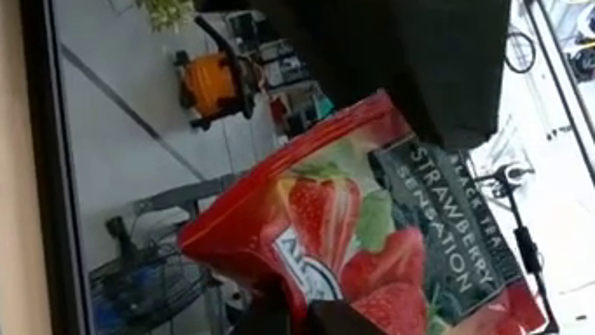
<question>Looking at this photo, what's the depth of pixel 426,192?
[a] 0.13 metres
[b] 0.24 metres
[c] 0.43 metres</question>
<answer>[a] 0.13 metres</answer>
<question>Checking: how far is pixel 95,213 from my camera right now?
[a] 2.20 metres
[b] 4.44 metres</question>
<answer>[a] 2.20 metres</answer>
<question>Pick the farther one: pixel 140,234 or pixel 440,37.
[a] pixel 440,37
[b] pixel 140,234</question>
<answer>[b] pixel 140,234</answer>
